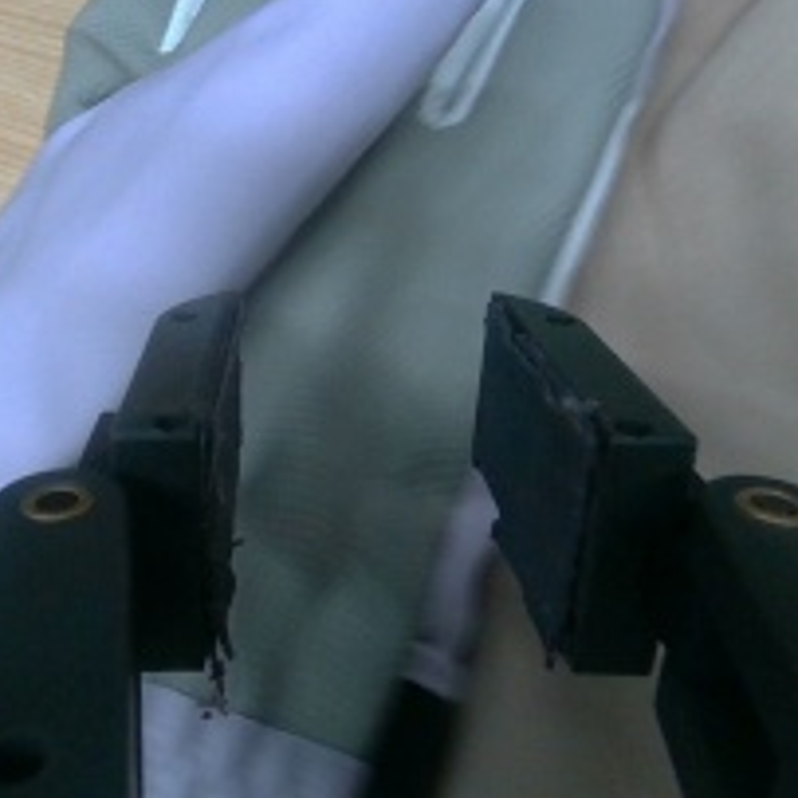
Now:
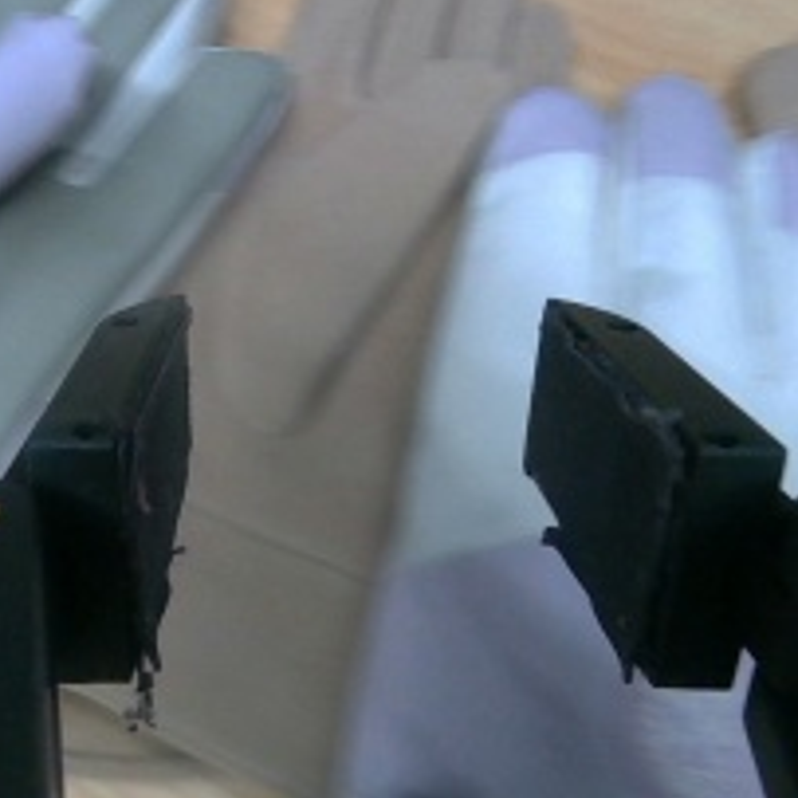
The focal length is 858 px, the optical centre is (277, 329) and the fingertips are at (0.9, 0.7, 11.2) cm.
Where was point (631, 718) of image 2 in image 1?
out of view
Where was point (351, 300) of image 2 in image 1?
out of view
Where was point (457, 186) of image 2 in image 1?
out of view
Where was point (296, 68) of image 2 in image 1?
out of view
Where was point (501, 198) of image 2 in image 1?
out of view
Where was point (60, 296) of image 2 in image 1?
[490, 259]
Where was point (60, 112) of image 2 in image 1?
out of view
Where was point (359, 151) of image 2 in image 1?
out of view
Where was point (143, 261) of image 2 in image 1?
[578, 200]
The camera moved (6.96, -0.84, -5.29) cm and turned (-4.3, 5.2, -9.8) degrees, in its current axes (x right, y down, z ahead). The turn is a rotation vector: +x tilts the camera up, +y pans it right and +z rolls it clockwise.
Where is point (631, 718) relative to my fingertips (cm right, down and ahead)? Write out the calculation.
In image 1: out of view, so can't triangulate
Estimated depth ≈ 13.6 cm
Right of the camera = (x − centre x) × depth / focal length = (631 − 277) × 13.6 / 858 = 5.6 cm
Down from the camera = (y − centre y) × depth / focal length = (718 − 329) × 13.6 / 858 = 6.2 cm
Offset = (right, down, depth) − fingertips = (5.6, 6.2, 13.6) − (0.9, 0.7, 11.2) = (4.7, 5.5, 2.4) cm
Would the fingertips close on that exact spot? no
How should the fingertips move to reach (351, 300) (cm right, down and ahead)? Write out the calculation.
In image 1: out of view, so can't triangulate
Estimated depth ≈ 19.6 cm
Right of the camera = (x − centre x) × depth / focal length = (351 − 277) × 19.6 / 858 = 1.7 cm
Down from the camera = (y − centre y) × depth / focal length = (300 − 329) × 19.6 / 858 = -0.7 cm
Offset = (right, down, depth) − fingertips = (1.7, -0.7, 19.6) − (0.9, 0.7, 11.2) = (0.8, -1.4, 8.4) cm
Would the fingertips close on that exact spot? no
